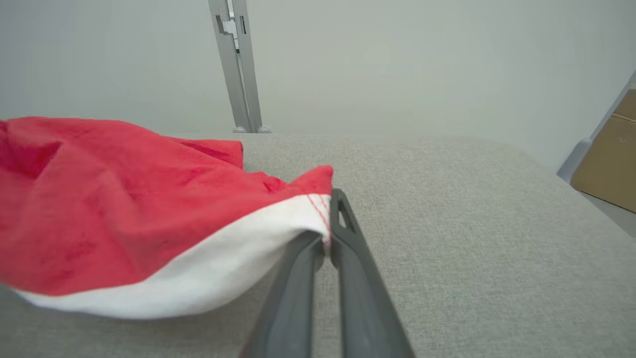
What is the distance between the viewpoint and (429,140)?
39.5 centimetres

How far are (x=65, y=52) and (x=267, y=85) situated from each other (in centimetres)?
50.4

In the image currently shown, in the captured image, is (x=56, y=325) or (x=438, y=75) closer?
(x=56, y=325)

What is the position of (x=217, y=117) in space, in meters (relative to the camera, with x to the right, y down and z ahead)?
(-0.277, -0.169, 0.672)

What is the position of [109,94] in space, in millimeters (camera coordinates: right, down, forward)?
(-556, -225, 633)

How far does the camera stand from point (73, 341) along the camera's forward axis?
0.146 meters

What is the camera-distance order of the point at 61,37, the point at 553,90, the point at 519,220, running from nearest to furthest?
1. the point at 519,220
2. the point at 61,37
3. the point at 553,90

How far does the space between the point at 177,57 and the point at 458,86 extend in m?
0.698

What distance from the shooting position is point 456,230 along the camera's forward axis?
0.753 feet

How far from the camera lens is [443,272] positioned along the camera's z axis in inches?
7.67

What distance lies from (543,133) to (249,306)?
896 mm

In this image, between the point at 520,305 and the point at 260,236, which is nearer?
the point at 260,236

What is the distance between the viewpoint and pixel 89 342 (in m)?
0.147

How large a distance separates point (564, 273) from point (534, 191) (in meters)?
0.125

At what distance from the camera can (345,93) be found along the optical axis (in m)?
0.629

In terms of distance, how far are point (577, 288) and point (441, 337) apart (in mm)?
132

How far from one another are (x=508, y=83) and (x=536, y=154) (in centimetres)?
28.0

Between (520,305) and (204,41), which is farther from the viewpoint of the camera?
(204,41)

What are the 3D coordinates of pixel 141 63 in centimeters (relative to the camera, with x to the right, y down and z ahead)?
(-43.3, -28.3, 58.7)

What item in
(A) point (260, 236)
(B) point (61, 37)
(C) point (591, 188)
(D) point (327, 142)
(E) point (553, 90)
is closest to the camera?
(A) point (260, 236)

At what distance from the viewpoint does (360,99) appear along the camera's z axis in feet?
2.093

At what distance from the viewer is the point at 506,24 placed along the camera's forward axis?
1.731 feet

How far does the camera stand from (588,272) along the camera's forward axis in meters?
0.199
